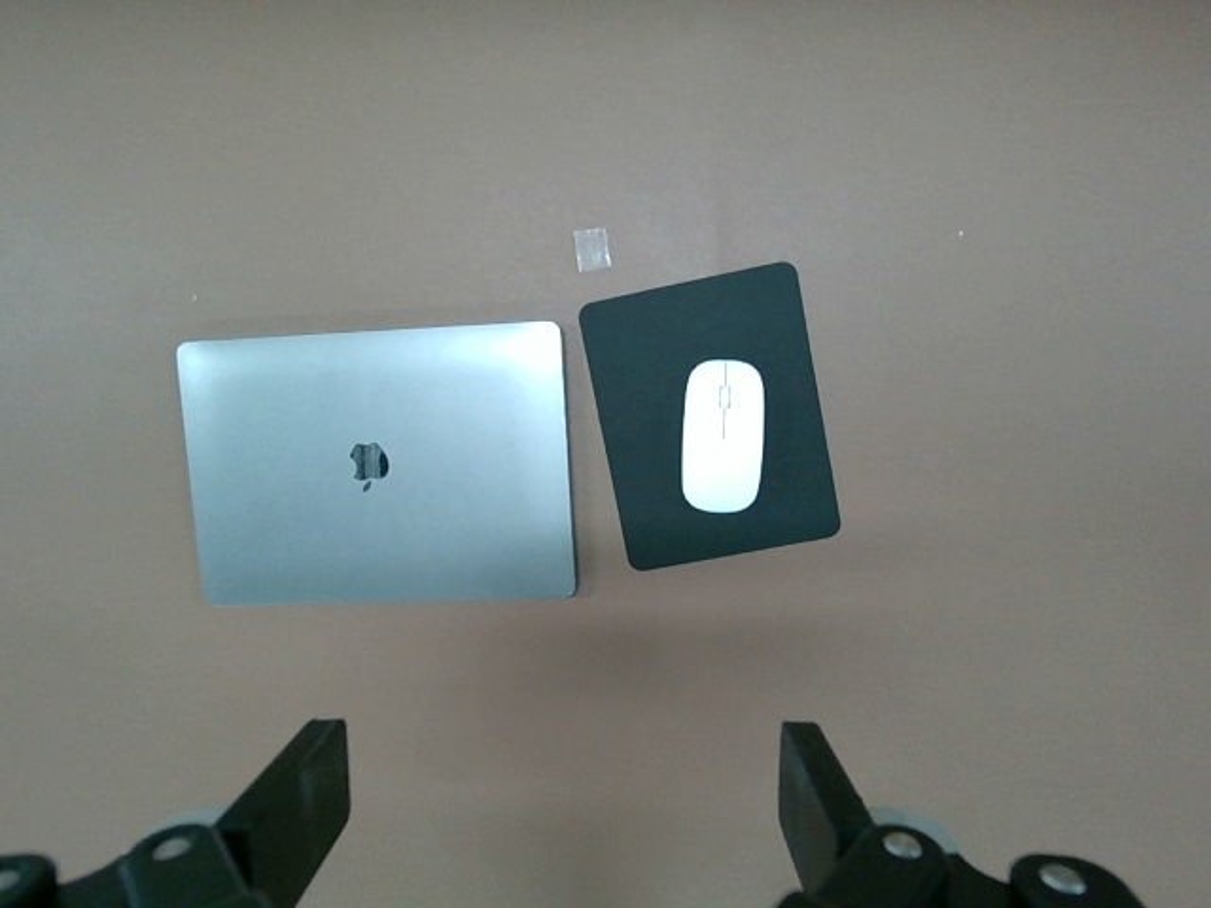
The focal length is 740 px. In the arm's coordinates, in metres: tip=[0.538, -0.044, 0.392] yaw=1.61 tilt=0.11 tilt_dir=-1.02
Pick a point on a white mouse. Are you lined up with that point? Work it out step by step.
White mouse: at (719, 436)
Spot straight below the gripper: (646, 470)
Gap right in the image ~ 0.055 m
Gap up in the image ~ 0.026 m
Image right, in the arm's axes = (cos(yaw), sin(yaw)) = (cos(1.61), sin(1.61)) = (-0.039, 0.999)
Image up, in the arm's axes = (-sin(yaw), cos(yaw)) = (-0.999, -0.039)
Move = gap right * image right + gap up * image up = 0.055 * (-0.039, 0.999) + 0.026 * (-0.999, -0.039) = (-0.028, 0.054) m
Goal = tip + move = (0.538, -0.044) + (-0.028, 0.054) = (0.510, 0.010) m
Distance to move = sqrt((-0.028)**2 + 0.054**2) = 0.061 m
Lined up (within 0.02 m)? 0.061 >= 0.02, so no
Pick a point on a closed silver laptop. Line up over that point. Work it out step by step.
Closed silver laptop: at (381, 464)
Spot straight below the gripper: (646, 470)
Gap right in the image ~ -0.203 m
Gap up in the image ~ 0.007 m
Image right, in the arm's axes = (cos(yaw), sin(yaw)) = (cos(1.61), sin(1.61)) = (-0.039, 0.999)
Image up, in the arm's axes = (-sin(yaw), cos(yaw)) = (-0.999, -0.039)
Move = gap right * image right + gap up * image up = -0.203 * (-0.039, 0.999) + 0.007 * (-0.999, -0.039) = (0.001, -0.203) m
Goal = tip + move = (0.538, -0.044) + (0.001, -0.203) = (0.539, -0.247) m
Distance to move = sqrt(0.001**2 + (-0.203)**2) = 0.203 m
Lined up to begin with (within 0.02 m)? 0.203 >= 0.02, so no
